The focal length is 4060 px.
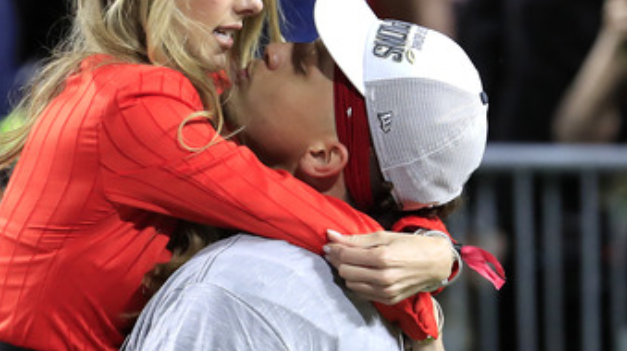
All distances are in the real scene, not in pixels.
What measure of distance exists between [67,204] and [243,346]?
0.47m

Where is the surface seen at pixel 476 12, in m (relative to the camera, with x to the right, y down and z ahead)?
(0.46, -0.46, 11.43)

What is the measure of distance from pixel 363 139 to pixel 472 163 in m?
0.16

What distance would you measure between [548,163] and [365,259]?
5562 mm

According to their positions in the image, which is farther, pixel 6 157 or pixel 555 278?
pixel 555 278

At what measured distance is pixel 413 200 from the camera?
543 cm

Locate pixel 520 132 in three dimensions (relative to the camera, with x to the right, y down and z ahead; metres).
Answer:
(0.57, -0.12, 11.25)

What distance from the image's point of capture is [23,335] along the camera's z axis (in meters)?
5.33

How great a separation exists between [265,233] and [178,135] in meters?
0.17

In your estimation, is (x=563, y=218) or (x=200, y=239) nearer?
(x=200, y=239)

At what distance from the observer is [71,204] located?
531cm

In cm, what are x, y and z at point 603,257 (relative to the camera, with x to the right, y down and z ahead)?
(77, 22, 1075)

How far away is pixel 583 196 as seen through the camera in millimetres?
10642

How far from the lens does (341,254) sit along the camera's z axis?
512cm

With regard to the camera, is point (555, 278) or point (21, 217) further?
point (555, 278)

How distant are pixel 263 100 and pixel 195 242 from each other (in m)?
0.24

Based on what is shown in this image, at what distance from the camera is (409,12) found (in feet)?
39.6

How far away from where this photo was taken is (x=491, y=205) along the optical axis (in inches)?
427

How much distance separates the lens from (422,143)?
5218 millimetres

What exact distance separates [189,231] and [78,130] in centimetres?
27

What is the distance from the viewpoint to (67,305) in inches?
209
